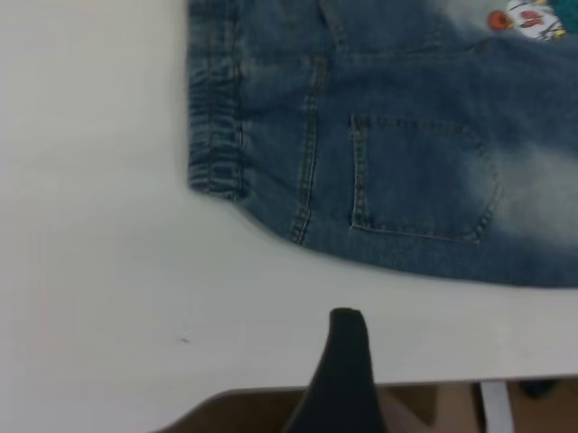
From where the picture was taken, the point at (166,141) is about 15.7 in away.
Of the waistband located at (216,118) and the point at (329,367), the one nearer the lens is the point at (329,367).
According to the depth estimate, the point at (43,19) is 16.7 in from the camera.
